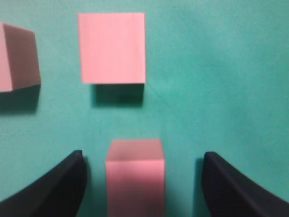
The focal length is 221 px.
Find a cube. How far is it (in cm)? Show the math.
Location: (134, 173)
Endpoints: (105, 178), (164, 178)
Apparent size = 164 - 105 = 59 px
Actual size ~ 2.8 cm
Distance = focal length * actual size / apparent size = 221 * 2.8 / 59 = 10.5 cm
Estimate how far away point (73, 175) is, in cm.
8.8
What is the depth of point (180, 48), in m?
0.12
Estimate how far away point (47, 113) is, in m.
0.13
